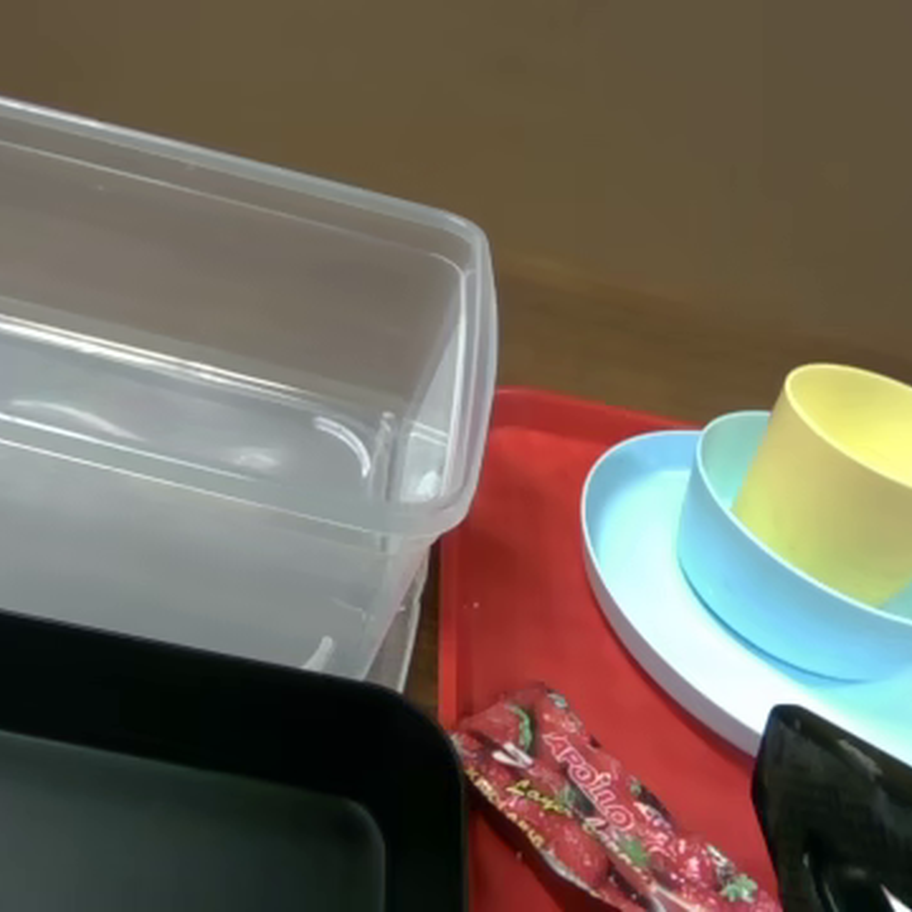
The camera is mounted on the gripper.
To be level with the red printed wrapper at x=606, y=837, the gripper must still advance 3.5in.
To be level with the bowl at x=849, y=642, the gripper must still advance 6.1in.
To line up with the bowl at x=849, y=642, the gripper must shift right.
The lateral offset of the red printed wrapper at x=606, y=837 from the gripper fingertips is 2.7in right.
Relative to where the jaws point in the wrist view, the red printed wrapper at x=606, y=837 is 4.9in down.
